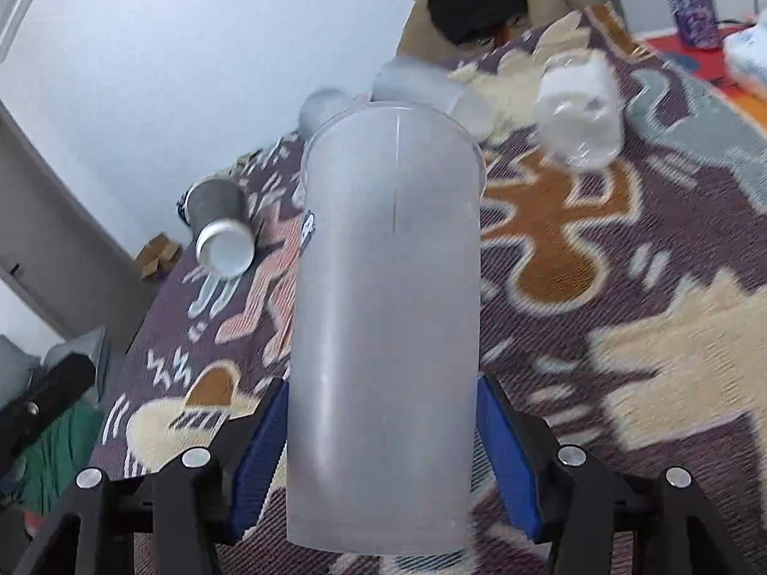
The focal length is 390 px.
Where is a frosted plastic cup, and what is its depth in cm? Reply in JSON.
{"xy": [386, 312], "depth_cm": 10.7}
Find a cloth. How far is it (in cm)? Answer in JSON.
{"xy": [681, 303], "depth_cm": 15.1}
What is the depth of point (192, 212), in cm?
43.5
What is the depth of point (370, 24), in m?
1.45
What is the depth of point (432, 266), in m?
0.12
